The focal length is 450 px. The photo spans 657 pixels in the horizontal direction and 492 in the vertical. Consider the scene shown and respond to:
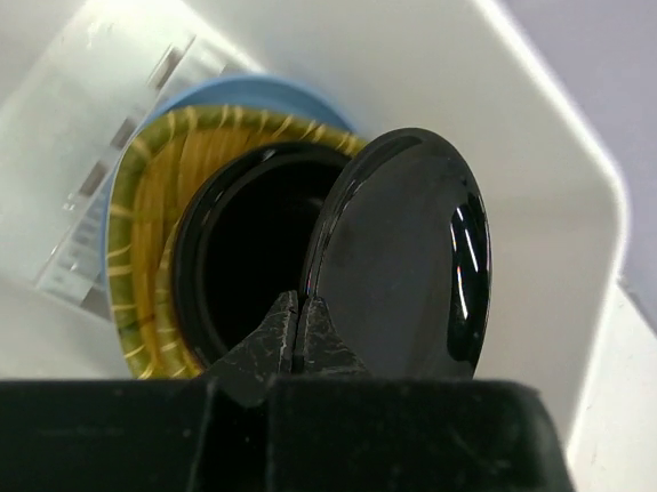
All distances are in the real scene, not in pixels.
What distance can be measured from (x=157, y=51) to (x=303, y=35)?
0.286ft

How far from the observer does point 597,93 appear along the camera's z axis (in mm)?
470

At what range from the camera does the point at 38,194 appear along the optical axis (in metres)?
0.234

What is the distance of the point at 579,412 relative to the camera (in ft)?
0.821

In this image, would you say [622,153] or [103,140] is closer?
[103,140]

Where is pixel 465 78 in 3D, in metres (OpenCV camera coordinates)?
(0.075, -0.091, 0.246)

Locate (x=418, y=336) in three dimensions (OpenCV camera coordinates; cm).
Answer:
(4.3, 4.3, 21.6)

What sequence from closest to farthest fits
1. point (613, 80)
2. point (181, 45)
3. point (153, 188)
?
1. point (153, 188)
2. point (181, 45)
3. point (613, 80)

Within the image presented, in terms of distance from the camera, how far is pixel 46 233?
0.237 meters

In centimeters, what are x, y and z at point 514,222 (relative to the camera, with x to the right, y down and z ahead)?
(13.6, -1.7, 32.9)

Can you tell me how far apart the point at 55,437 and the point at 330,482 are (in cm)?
2.0

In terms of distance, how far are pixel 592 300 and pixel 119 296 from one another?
10.45 inches

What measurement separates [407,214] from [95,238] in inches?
6.81

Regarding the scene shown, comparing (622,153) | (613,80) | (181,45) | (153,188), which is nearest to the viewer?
(153,188)

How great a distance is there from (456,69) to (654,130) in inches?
14.17

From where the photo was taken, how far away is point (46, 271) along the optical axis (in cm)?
23.7

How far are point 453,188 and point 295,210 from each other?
3.27 inches

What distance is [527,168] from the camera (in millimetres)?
292

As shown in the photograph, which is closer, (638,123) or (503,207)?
(503,207)

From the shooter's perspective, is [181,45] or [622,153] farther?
[622,153]

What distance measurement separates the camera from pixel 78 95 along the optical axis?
24.1cm

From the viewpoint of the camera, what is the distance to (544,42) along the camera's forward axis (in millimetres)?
451

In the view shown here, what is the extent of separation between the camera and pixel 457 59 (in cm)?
23.8
